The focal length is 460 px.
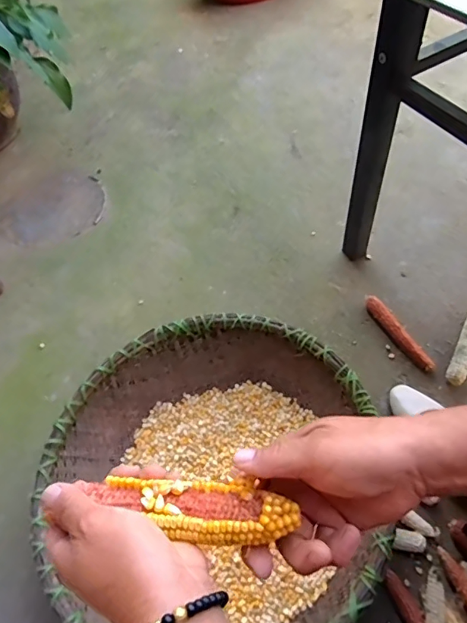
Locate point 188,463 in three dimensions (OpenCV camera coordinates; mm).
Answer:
(-73, 251, 775)

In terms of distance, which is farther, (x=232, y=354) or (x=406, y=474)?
(x=232, y=354)

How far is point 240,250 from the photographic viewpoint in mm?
1030

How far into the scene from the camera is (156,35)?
63.13 inches

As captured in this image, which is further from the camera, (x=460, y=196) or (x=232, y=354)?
(x=460, y=196)

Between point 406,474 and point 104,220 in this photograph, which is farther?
point 104,220

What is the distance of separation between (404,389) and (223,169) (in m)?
0.718

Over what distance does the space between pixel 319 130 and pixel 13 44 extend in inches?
30.01

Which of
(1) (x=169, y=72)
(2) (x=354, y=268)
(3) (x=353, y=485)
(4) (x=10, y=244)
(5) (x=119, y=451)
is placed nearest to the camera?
(3) (x=353, y=485)

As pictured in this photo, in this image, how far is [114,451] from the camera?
79.0cm

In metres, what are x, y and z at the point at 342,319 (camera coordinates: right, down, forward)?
(0.222, 0.016, 0.924)

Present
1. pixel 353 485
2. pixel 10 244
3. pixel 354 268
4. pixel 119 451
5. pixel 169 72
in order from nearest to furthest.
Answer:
pixel 353 485, pixel 119 451, pixel 354 268, pixel 10 244, pixel 169 72

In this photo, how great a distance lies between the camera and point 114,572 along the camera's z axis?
0.830 ft

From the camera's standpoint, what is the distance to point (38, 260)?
1.063 meters

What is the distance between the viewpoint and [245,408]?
81.3 centimetres

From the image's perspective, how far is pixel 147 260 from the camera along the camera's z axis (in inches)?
40.81

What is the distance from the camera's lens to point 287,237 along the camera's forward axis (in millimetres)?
1050

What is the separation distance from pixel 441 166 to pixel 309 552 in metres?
1.085

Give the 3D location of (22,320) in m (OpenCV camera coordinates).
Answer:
(-0.438, 0.017, 0.982)

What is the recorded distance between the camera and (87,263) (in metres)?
1.047

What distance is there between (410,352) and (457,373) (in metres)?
0.087

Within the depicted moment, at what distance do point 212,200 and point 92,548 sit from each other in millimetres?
952

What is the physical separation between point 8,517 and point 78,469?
161 mm
